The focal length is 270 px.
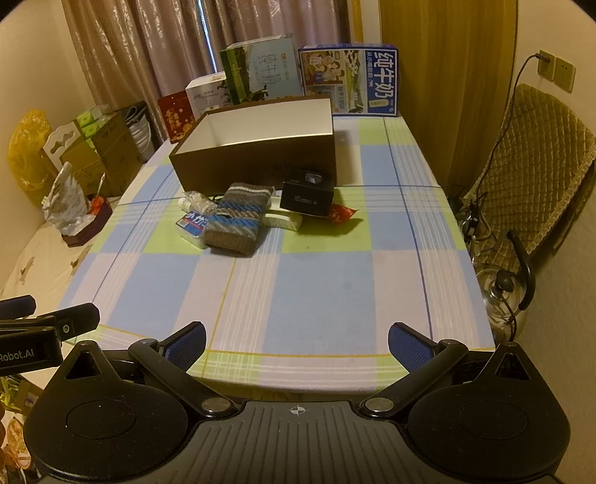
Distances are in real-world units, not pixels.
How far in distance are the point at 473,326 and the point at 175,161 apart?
608mm

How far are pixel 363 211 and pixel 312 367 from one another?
294mm

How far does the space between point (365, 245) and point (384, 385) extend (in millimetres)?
223

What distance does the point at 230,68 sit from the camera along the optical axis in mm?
625

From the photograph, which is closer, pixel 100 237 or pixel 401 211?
pixel 401 211

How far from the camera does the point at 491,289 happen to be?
1.647 feet

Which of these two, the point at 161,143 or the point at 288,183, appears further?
the point at 161,143

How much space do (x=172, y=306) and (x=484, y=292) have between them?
62.1cm

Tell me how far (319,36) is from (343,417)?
5.806 feet

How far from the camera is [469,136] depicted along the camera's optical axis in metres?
0.84

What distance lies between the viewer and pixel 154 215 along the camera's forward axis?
57.8 centimetres

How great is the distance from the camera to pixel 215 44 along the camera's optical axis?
1.21 m

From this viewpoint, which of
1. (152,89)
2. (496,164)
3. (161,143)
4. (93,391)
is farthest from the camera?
(161,143)

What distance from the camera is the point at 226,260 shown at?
1.494 feet

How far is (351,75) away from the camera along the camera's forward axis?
65.8 cm

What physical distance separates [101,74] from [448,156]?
2.23 m

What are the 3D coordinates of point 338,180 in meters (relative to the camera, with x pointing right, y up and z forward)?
(0.083, 0.159, 0.561)

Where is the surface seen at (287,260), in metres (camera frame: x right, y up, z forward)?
(-0.016, -0.006, 0.441)

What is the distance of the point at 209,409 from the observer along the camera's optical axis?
55 millimetres

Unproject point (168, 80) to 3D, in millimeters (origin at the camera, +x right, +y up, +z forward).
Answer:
(-829, 1138, 1384)

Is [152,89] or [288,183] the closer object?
[288,183]

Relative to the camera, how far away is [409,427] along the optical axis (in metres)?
0.05

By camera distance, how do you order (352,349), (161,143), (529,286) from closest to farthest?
(352,349), (529,286), (161,143)
